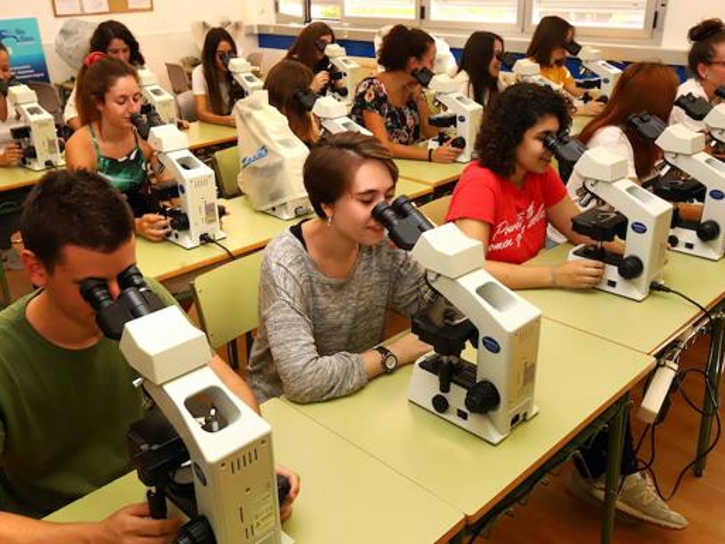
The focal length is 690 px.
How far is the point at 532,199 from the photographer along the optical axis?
2222 millimetres

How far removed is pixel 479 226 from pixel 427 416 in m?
0.76

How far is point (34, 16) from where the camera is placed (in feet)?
17.5

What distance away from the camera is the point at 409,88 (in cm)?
363

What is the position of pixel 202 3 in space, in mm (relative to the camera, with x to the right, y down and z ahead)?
(-1476, -2481, 6294)

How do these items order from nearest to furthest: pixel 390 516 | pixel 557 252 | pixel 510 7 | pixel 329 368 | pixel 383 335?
pixel 390 516 < pixel 329 368 < pixel 383 335 < pixel 557 252 < pixel 510 7

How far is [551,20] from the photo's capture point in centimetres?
442

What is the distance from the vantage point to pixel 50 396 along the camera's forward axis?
1.21 m

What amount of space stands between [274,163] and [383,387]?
1394 millimetres

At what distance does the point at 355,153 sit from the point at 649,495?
1.36 meters

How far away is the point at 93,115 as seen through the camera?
266cm

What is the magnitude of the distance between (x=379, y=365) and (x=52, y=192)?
797 millimetres

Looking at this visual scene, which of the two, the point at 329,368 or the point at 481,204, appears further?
the point at 481,204

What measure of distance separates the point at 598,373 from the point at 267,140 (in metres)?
1.61

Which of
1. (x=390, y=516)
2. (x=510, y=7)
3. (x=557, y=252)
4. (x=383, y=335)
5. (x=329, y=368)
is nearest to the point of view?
(x=390, y=516)

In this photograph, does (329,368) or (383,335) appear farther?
(383,335)

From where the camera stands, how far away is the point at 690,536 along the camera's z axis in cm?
210

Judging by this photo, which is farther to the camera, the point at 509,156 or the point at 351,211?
the point at 509,156

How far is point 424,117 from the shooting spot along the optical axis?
3.81 m

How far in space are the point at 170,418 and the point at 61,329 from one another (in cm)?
40

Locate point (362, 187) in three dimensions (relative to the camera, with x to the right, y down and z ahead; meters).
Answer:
(0.00, -0.20, 1.60)

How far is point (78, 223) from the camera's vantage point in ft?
3.47

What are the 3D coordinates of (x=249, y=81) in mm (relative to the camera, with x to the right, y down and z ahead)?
(-653, -1101, 3942)
